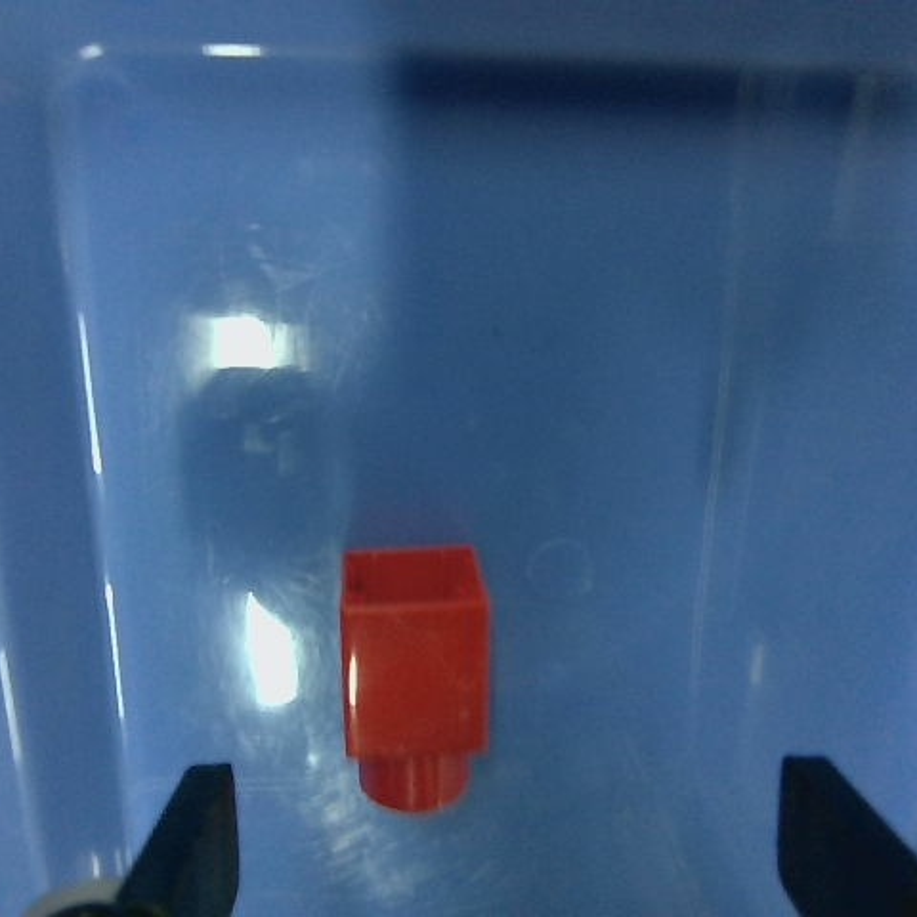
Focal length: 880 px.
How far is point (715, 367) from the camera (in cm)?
20.9
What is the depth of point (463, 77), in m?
0.184
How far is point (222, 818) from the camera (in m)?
0.137
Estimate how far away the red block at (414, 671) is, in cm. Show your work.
Actual size ≈ 6.0 cm
Endpoints: (414, 549), (414, 810)
Size in pixels = 810 - 549 = 261 px
Distance = focal length × actual size / size in pixels = 880 × 6.0 / 261 = 20.2 cm
